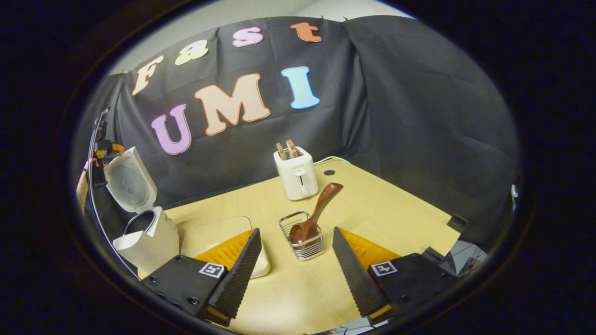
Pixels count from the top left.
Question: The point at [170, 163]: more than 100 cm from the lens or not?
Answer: No

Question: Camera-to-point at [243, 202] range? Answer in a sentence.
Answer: Its depth is about 61.4 cm.

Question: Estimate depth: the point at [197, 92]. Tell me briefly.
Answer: 56.3 cm.

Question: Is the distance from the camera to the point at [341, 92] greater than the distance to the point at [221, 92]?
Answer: Yes

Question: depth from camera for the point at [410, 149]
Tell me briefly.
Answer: Around 67.8 cm.

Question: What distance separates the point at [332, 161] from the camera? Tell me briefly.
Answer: Around 84.9 cm.

